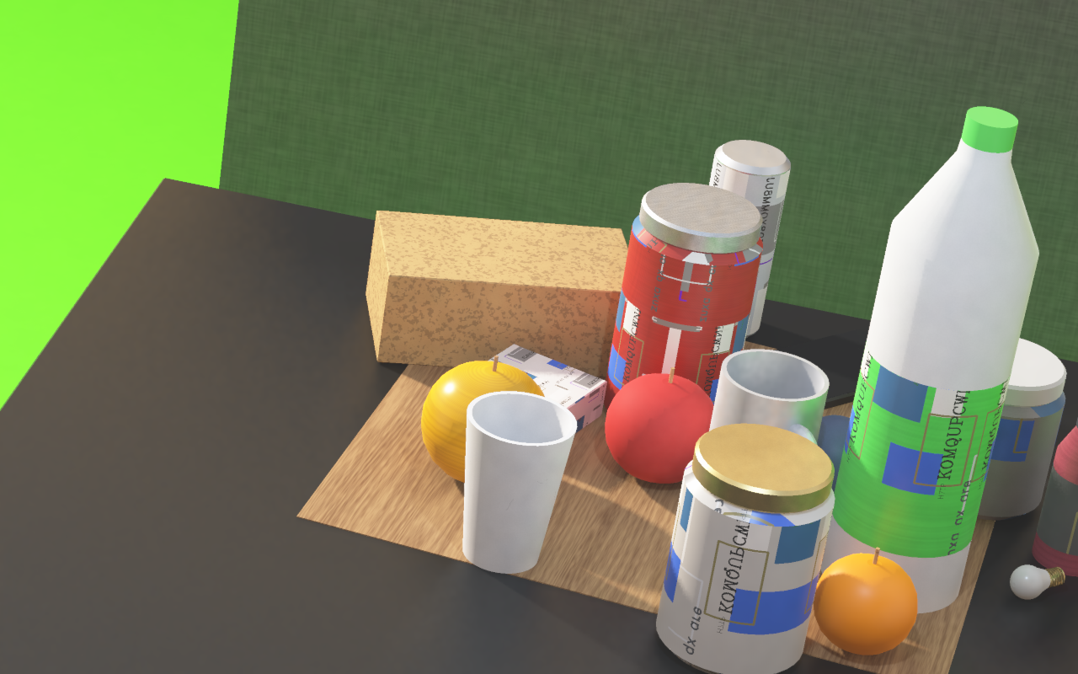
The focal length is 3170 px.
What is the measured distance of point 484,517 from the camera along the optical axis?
1887 mm

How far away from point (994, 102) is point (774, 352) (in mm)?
567

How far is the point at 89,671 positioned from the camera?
175.0 cm

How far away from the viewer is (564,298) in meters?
2.118

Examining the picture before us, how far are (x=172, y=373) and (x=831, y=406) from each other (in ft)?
1.468

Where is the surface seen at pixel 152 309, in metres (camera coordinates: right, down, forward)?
(-0.261, -0.019, 2.147)

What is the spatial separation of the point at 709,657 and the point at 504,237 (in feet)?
1.461

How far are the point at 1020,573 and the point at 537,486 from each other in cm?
31.5

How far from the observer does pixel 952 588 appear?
1940 millimetres

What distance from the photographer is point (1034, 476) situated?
2040 mm

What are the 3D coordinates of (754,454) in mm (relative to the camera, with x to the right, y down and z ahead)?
(123, 67, 1814)

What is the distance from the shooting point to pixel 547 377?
208.0 centimetres

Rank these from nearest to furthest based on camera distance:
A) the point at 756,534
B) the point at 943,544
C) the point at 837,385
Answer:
the point at 756,534, the point at 943,544, the point at 837,385

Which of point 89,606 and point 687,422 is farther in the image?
point 687,422

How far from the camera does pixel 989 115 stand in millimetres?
1831

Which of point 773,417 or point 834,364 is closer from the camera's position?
point 773,417

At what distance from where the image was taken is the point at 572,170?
8.363 ft
